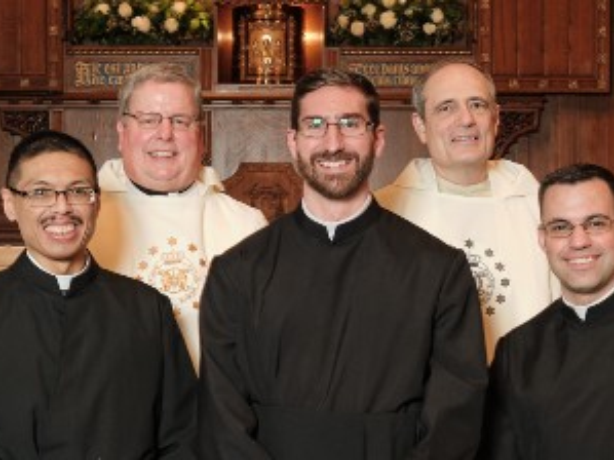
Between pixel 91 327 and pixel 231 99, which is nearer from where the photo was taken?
pixel 91 327

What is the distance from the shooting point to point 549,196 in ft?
12.8

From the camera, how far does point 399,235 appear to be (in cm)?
382

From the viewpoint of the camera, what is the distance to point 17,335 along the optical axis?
3.85m

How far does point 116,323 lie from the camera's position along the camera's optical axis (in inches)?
153

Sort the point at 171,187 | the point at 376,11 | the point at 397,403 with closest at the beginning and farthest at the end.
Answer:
the point at 397,403, the point at 171,187, the point at 376,11

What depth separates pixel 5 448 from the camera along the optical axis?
3.81m

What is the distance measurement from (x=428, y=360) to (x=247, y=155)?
6290 millimetres

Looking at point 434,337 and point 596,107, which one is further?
point 596,107

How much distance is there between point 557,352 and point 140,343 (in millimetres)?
865

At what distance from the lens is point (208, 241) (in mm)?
4591

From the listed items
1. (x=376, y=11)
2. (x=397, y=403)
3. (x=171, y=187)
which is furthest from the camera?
(x=376, y=11)

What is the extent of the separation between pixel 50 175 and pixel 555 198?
3.36 feet

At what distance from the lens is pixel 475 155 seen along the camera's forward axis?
448 centimetres

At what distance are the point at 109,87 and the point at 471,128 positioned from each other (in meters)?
5.51

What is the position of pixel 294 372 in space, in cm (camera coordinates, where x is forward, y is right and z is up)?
(372, -2, -28)

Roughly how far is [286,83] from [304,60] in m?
0.17

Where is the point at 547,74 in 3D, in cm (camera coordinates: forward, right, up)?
(970, 122, 79)

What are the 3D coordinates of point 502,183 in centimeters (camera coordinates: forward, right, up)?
(473, 48, 11)

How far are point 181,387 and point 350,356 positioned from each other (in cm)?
40

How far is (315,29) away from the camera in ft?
32.4

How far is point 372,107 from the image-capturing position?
3.78 meters
